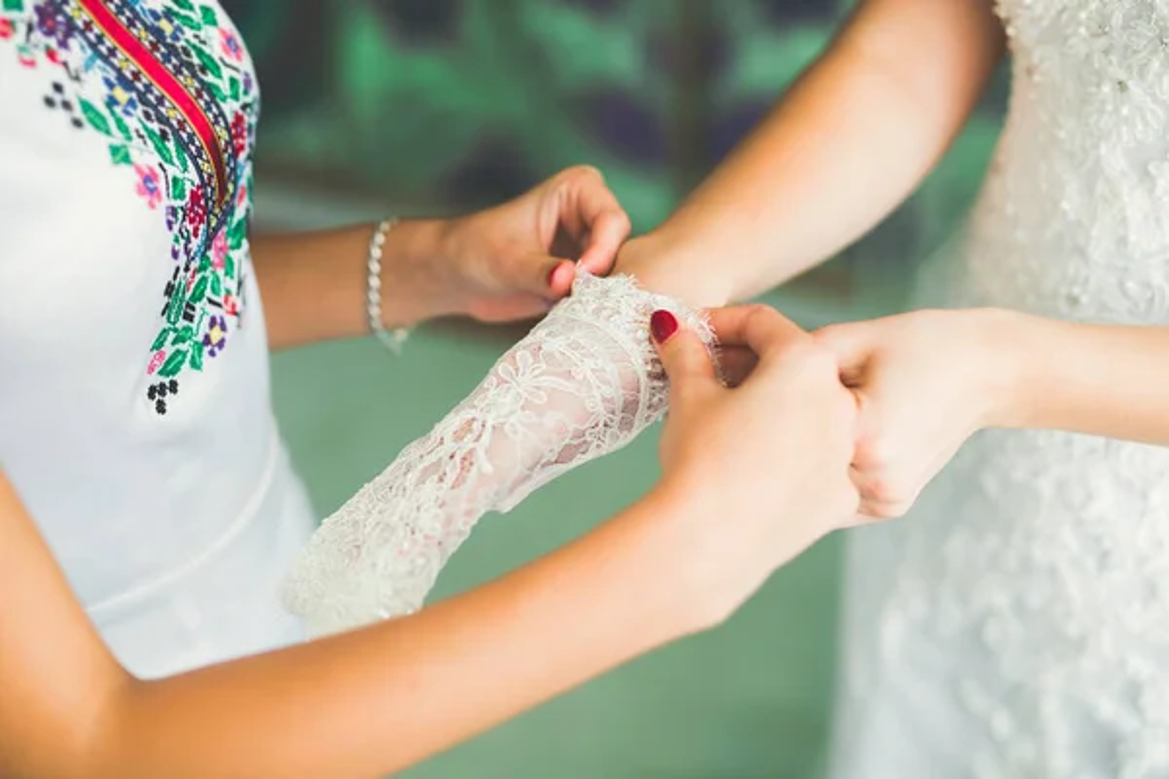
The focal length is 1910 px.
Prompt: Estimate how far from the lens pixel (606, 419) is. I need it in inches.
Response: roughly 31.0 in

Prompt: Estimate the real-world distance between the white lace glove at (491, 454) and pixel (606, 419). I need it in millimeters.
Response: roughly 57 mm

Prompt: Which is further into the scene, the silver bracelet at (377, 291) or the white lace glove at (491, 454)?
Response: the silver bracelet

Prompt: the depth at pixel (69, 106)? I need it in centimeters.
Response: roughly 74.0 cm

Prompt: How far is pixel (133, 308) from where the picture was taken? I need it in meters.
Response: roughly 0.767 m

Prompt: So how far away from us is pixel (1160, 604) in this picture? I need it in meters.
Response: roughly 0.879 m

